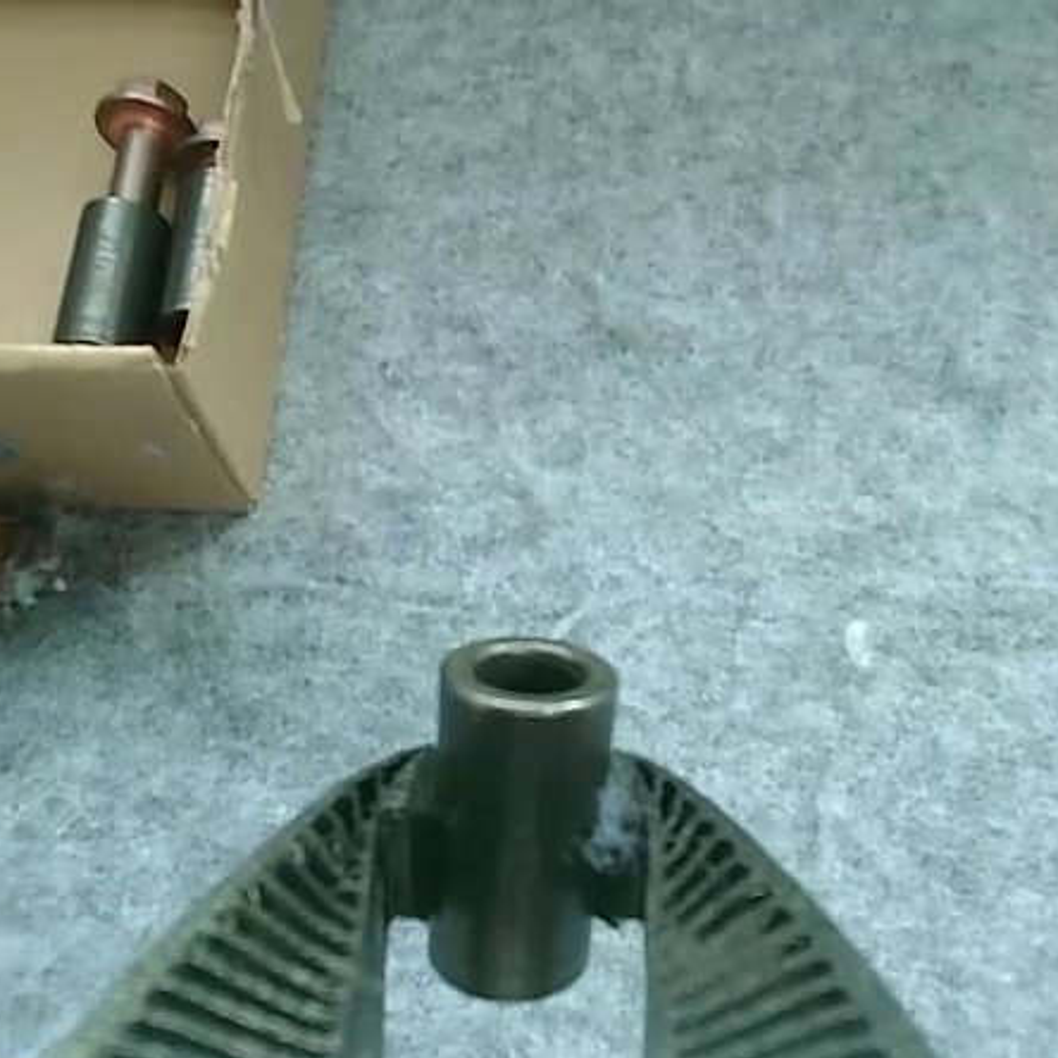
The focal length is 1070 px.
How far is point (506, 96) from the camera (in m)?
0.25
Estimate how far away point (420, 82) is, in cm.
25.4
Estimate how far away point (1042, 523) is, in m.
0.21
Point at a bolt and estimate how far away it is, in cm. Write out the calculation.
Pixel: (141, 120)
Edges: (110, 187), (162, 82)
Span in the image = sqrt((162 - 110)^2 + (187 - 82)^2) = 117 px
Real span: about 2.5 cm
Depth = focal length * real span / span in the image = 1070 * 2.5 / 117 = 22.9 cm
